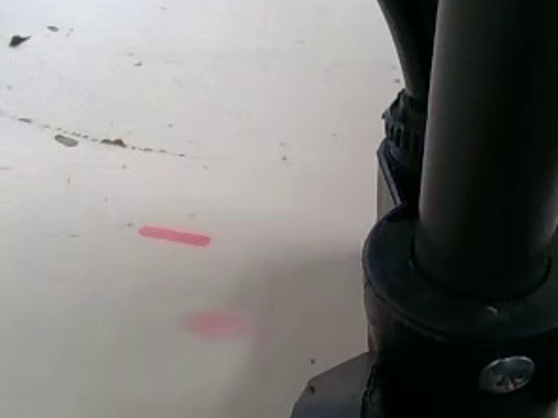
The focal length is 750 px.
Please identify which of the spot at pixel (170, 72) and the spot at pixel (16, 170) is nearest the camera.
The spot at pixel (16, 170) is closest.
From where this photo was taken, how far away is the spot at pixel (121, 83)? [cm]
Around 16.1 cm.
Please tell me whether the spot at pixel (223, 200) or the spot at pixel (117, 61) is farther from the camera.
The spot at pixel (117, 61), it's more distant.
The spot at pixel (240, 93): less than 30 cm from camera?
yes
How far away from the viewer does the spot at pixel (40, 83) sit? [cm]
That's 16.0 cm.
